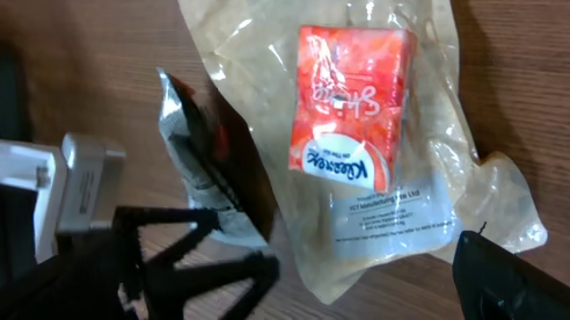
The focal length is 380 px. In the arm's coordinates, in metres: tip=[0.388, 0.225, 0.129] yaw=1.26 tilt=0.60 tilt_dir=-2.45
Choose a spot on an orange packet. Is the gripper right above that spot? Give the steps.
Orange packet: at (352, 59)
Where the gripper would land: (387, 164)
Gap right in the image ≈ -0.019 m
Gap up in the image ≈ 0.049 m
Image right, in the arm's axes = (cos(yaw), sin(yaw)) = (cos(1.26), sin(1.26)) = (0.306, 0.952)
Image up, in the arm's axes = (-sin(yaw), cos(yaw)) = (-0.952, 0.306)
Move = gap right * image right + gap up * image up = -0.019 * (0.306, 0.952) + 0.049 * (-0.952, 0.306) = (-0.052, -0.003) m
New position = tip + move = (0.388, 0.225) + (-0.052, -0.003) = (0.336, 0.222) m
Distance to move = sqrt((-0.052)^2 + (-0.003)^2) = 0.052 m
Lined up (within 0.02 m)? 0.052 >= 0.02, so no
